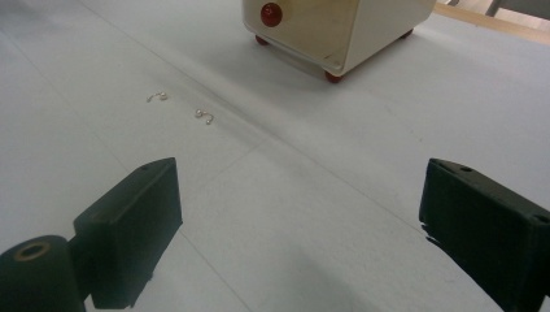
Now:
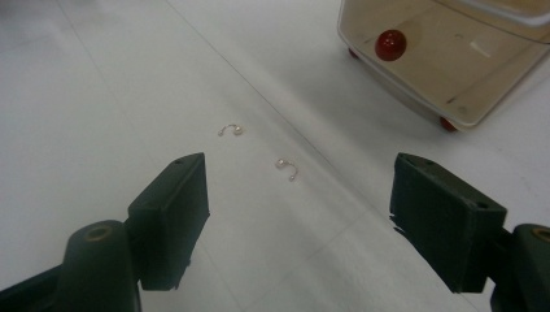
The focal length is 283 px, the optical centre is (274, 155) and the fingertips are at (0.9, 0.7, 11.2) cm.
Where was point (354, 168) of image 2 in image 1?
[260, 112]
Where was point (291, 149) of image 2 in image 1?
[207, 104]
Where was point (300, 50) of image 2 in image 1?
[217, 42]
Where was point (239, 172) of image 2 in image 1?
[164, 123]
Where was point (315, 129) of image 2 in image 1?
[228, 90]
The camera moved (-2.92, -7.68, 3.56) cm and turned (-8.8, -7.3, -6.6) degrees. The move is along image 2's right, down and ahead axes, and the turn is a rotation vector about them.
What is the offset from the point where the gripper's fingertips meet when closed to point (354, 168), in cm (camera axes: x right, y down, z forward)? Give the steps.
In image 1: (260, 112)
Lens distortion: small
Without the rotation = (260, 112) rotated by (8.8, 7.3, 6.6) degrees = (304, 67)
Shift in y = 67 - 168 = -101 px
Pixels from centre = 67 - 155 = -88 px
Depth = (focal length · move down - pixels from centre · move ahead) / shift = (283 · (-7.68) - (-88) · 3.56) / (-101) = (-2173.44 - (-313.28)) / (-101) = -1860.16 / (-101) = 18.4 cm
Right of the camera = (x - centre x) · depth / focal length = (354 - 274) · 18.4 / 283 = 5.2 cm
Down from the camera = (y - centre y) · depth / focal length = (168 - 155) · 18.4 / 283 = 0.8 cm
From the fingertips = (right, down, depth) - fingertips = (5.2, 0.8, 18.4) - (0.9, 0.7, 11.2) = (4.3, 0.1, 7.2) cm
Between the fingers? no
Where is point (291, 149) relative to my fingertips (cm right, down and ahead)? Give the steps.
In image 1: (207, 104)
Lens distortion: small
Without the rotation = (207, 104) rotated by (8.8, 7.3, 6.6) degrees = (251, 54)
Shift in y = 54 - 149 = -95 px
Pixels from centre = 54 - 155 = -101 px
Depth = (focal length · move down - pixels from centre · move ahead) / shift = (283 · (-7.68) - (-101) · 3.56) / (-95) = (-2173.44 - (-359.56)) / (-95) = -1813.88 / (-95) = 19.1 cm
Right of the camera = (x - centre x) · depth / focal length = (291 - 274) · 19.1 / 283 = 1.1 cm
Down from the camera = (y - centre y) · depth / focal length = (149 - 155) · 19.1 / 283 = -0.4 cm
From the fingertips = (right, down, depth) - fingertips = (1.1, -0.4, 19.1) - (0.9, 0.7, 11.2) = (0.2, -1.1, 7.9) cm
Between the fingers? no
